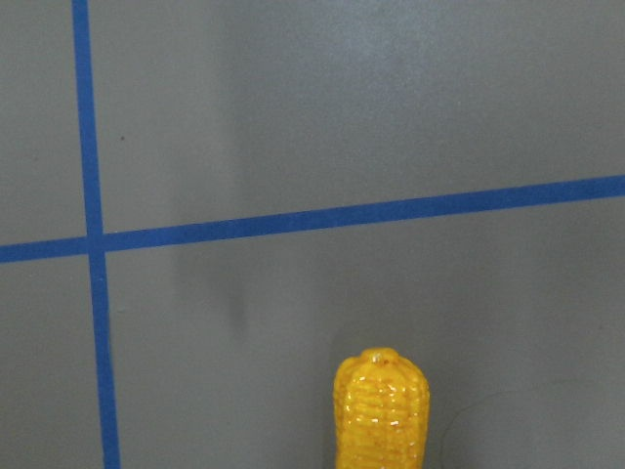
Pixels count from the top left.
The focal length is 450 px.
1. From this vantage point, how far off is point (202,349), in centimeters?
approx. 23.3 cm
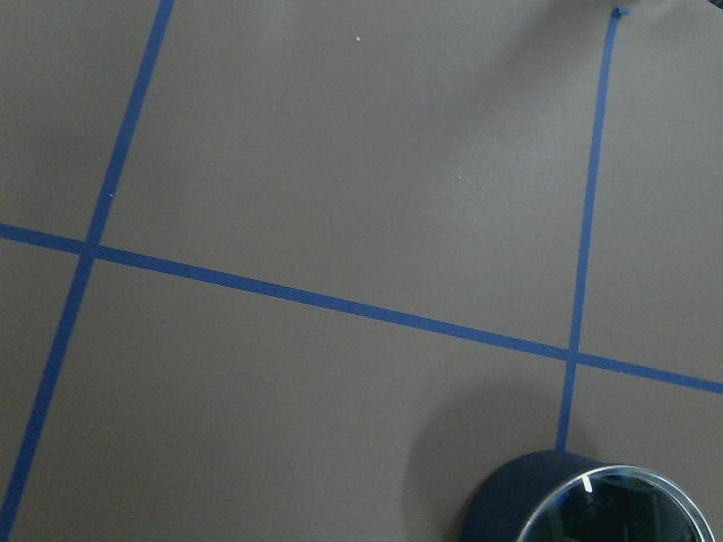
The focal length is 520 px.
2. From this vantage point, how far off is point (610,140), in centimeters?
approx. 50.3 cm
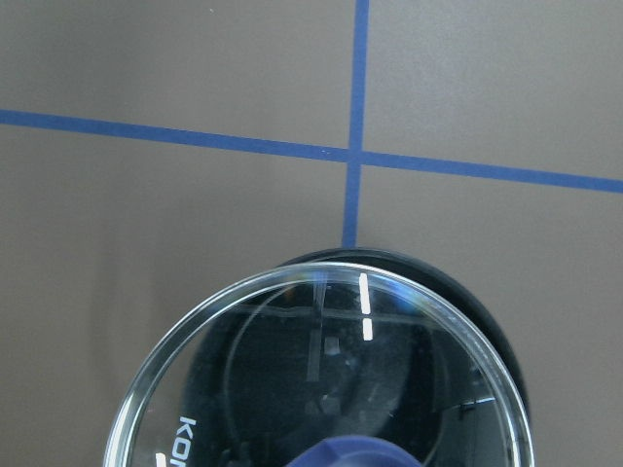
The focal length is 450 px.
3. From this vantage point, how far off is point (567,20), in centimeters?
approx. 37.0 cm
